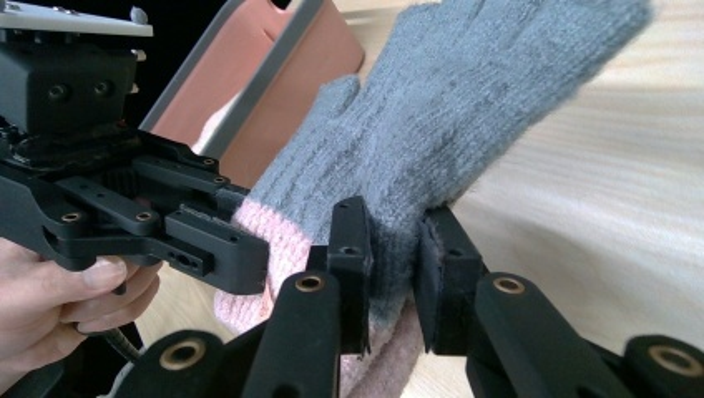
I need to know if the surface at [75, 184] is closer than 0.2 meters to the camera.
[1] Yes [2] No
=> [1]
How far is the surface at [396, 335] from where the picture was taken?
[1] 0.095 meters [2] 0.199 meters [3] 0.046 meters
=> [1]
How far is the surface at [396, 335] away from the surface at [215, 150]?
[1] 0.235 meters [2] 0.128 meters
=> [1]
How far away does the surface at [510, 213] sit from the point where this was shot?
[1] 0.765 meters [2] 0.400 meters [3] 0.209 meters
=> [3]
depth of the surface at [391, 193]
[1] 0.189 meters [2] 0.380 meters [3] 0.094 meters [4] 0.762 meters
=> [3]
The surface at [215, 150] nearer to the lens than the surface at [332, 231]?
[1] No [2] Yes
=> [1]
Report the point-to-point distance between the surface at [510, 213] and the surface at [332, 231].
[1] 0.043 meters [2] 0.103 meters [3] 0.066 meters [4] 0.159 meters
=> [4]
Taking 0.2 meters as the threshold, is the surface at [542, 93] beyond it from the camera?
[1] Yes [2] No
=> [2]
